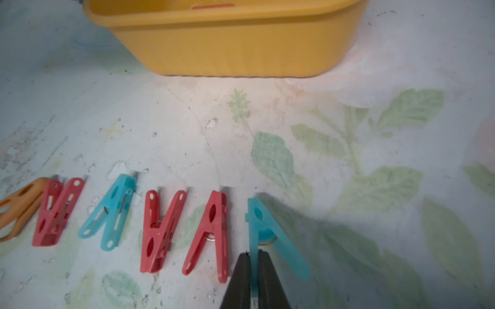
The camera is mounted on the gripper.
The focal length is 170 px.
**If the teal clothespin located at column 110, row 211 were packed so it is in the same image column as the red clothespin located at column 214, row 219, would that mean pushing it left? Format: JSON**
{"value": "no"}

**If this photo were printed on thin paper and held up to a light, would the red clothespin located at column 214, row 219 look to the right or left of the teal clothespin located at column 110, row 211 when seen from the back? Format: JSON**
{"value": "left"}

